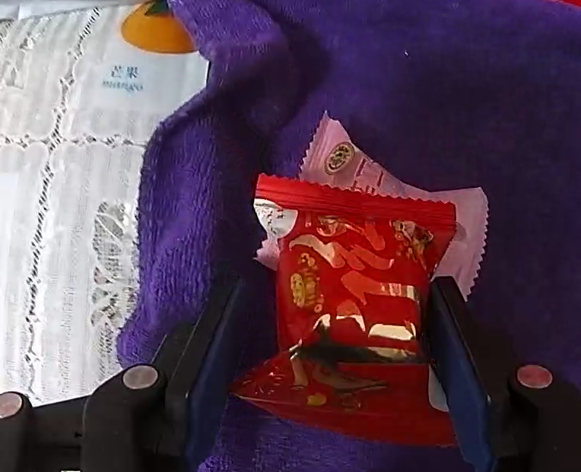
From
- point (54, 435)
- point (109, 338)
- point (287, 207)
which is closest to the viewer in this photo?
point (54, 435)

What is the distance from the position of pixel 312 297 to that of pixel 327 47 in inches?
4.48

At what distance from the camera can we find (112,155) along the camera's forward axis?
16.3cm

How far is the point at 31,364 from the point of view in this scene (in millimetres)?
144

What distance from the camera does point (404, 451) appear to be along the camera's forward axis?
0.14 m

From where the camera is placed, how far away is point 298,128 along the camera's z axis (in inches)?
6.66

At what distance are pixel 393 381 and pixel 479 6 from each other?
0.498 feet

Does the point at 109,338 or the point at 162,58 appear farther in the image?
the point at 162,58

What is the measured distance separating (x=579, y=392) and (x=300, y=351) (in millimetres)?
56

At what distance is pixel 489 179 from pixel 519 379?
0.385 feet

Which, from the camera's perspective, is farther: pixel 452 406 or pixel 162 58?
pixel 162 58

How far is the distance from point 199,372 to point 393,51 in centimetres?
14.9

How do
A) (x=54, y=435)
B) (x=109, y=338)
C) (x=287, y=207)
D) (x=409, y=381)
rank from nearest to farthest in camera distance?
(x=54, y=435), (x=409, y=381), (x=287, y=207), (x=109, y=338)

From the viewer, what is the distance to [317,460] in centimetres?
13.0

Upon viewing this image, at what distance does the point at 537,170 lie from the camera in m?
0.18

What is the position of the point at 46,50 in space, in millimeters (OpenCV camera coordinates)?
(-109, -76, 172)

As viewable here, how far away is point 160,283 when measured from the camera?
0.400 ft

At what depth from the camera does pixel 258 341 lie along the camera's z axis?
5.13 inches

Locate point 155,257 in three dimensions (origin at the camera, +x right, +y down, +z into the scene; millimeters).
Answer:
(-37, 7, 126)

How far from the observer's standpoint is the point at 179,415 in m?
0.07

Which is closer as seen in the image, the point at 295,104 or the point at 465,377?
the point at 465,377

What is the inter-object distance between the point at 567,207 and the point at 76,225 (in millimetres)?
195

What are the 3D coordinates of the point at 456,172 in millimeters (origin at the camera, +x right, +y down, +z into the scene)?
(64, -24, 172)
